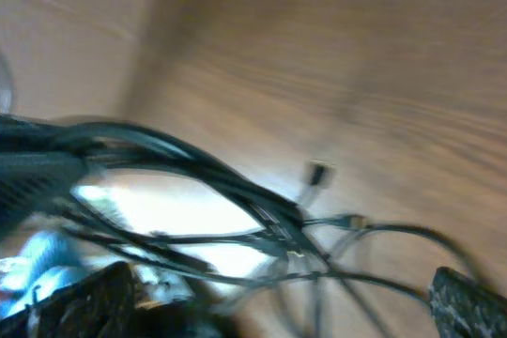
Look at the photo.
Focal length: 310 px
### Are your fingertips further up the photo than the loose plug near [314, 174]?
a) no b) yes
a

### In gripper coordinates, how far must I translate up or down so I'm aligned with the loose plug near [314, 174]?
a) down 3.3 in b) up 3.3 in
a

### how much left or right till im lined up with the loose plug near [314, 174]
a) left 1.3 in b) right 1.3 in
b

